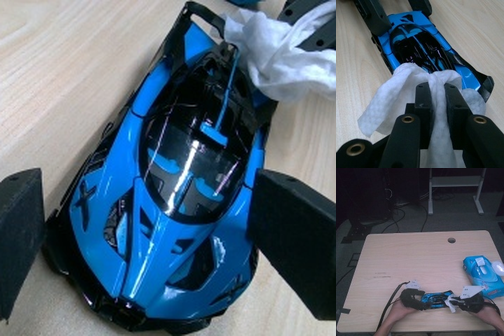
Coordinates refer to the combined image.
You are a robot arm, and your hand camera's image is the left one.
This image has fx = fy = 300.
<question>Need depth of the car at <174, 195> from the camera. Give it in mm.</question>
<answer>93</answer>
<question>Determine whether the wipe at <307, 63> is positioned at a distance of less than 100 millimetres from the camera. Return a boolean.</question>
<answer>false</answer>
<question>Determine the distance from the car at <174, 195> to the wipe at <307, 63>. Give it in mm.</question>
<answer>87</answer>
<question>What is the depth value of point <167, 199>, in mm?</question>
<answer>91</answer>
